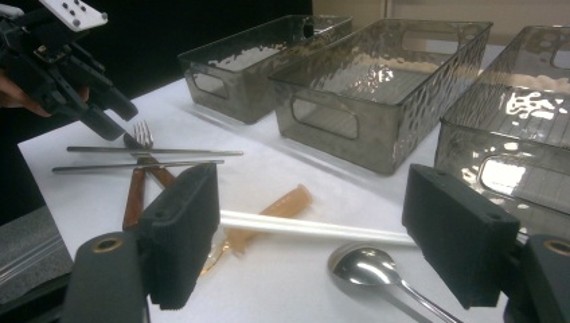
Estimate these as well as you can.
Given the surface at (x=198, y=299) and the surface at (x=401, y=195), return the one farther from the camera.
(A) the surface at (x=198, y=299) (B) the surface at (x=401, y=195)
(B) the surface at (x=401, y=195)
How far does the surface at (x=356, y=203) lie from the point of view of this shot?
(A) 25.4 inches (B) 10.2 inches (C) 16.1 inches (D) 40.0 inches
(B) 10.2 inches
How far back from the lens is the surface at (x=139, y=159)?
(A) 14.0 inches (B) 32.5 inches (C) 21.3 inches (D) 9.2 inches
(A) 14.0 inches
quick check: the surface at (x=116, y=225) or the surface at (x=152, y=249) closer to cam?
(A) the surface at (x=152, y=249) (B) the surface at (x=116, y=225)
(A) the surface at (x=152, y=249)
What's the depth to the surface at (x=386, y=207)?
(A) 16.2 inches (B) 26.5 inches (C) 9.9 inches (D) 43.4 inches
(C) 9.9 inches
